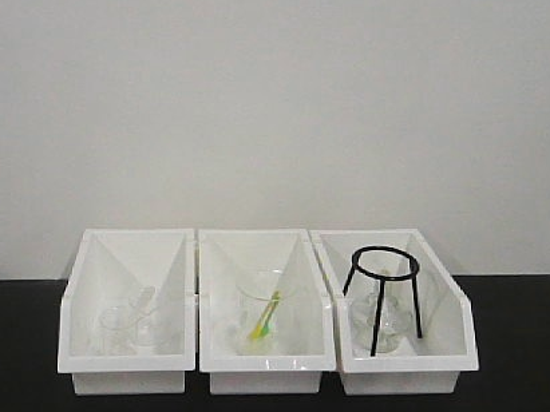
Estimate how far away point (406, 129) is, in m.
0.936
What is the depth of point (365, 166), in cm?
95.2
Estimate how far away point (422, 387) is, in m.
0.784
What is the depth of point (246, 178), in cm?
96.0
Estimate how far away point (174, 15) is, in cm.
86.4
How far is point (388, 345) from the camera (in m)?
0.859
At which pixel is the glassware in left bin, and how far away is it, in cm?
(121, 329), 88.4 cm
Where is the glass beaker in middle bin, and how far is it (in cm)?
(260, 298), 93.8 cm
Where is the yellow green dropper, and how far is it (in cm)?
(261, 331), 85.9 cm
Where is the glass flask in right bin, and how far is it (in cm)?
(395, 336), 86.4 cm
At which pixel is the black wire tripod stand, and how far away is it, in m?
(356, 269), 0.927 m
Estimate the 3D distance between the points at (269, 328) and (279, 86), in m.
0.329
